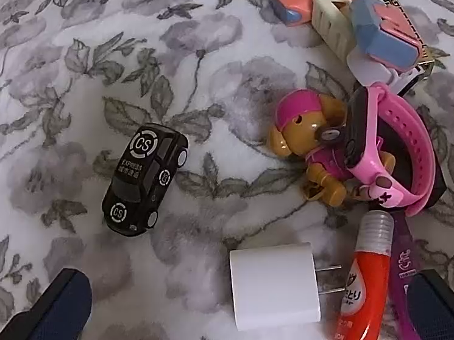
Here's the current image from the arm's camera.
Query: Suppose you tipped the photo onto its side so its top edge faced right. Which of the black toy car or the orange glue tube would sit nearer the right edge?
Result: the black toy car
Query: Viewing this photo the right way up, on which side of the toy dog does the black toy car appear: left or right?
Result: left
Query: Panning which way, right or left, would be a mistake if you want the black toy car centred in the shot?
Result: right
Query: If a hand at the photo's centre retreats from the orange glue tube, does it go right or left?
Result: left
Query: Suppose the photo is turned upside down. Does the orange glue tube end up nearer the bottom than the toy dog?
Result: no
Query: After rotating the frame by 180°, which direction from the orange glue tube, right or left, would you look to find the white charger plug?
Result: right
